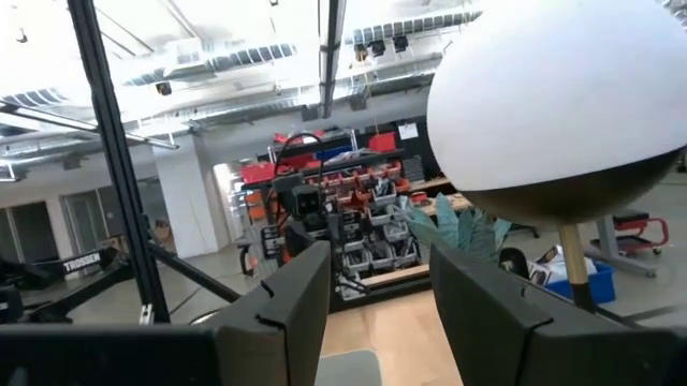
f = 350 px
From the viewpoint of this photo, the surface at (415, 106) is 493.8 cm away.
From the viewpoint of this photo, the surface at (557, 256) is 230.0 cm away.
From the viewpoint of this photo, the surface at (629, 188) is 23.2 cm away.
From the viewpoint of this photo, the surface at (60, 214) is 460.6 cm away.
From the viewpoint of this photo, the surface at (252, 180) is 281.1 cm away.
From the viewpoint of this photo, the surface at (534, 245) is 335.7 cm away.
